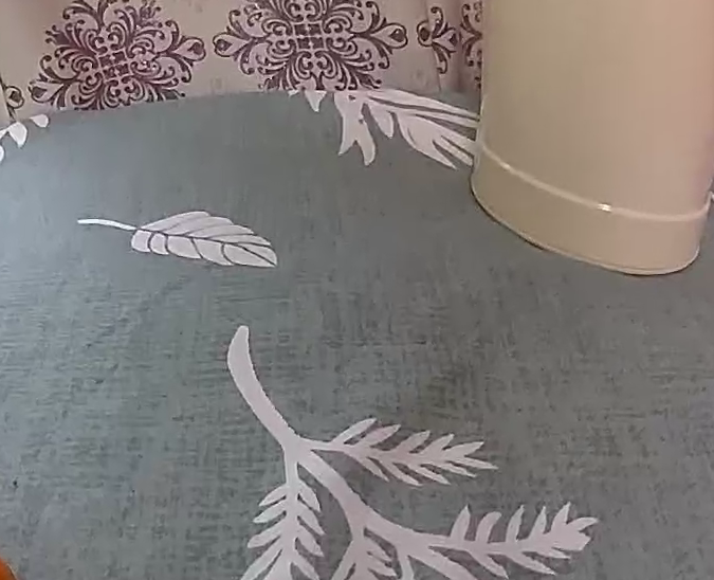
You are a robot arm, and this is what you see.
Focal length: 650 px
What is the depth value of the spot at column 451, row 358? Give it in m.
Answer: 0.220m
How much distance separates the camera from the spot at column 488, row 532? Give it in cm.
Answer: 16.3cm
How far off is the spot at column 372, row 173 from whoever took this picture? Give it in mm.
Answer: 349mm
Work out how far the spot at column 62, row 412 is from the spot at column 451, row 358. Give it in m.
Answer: 0.131m
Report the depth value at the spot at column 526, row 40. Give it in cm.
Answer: 26.4cm
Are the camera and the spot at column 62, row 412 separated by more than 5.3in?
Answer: Yes
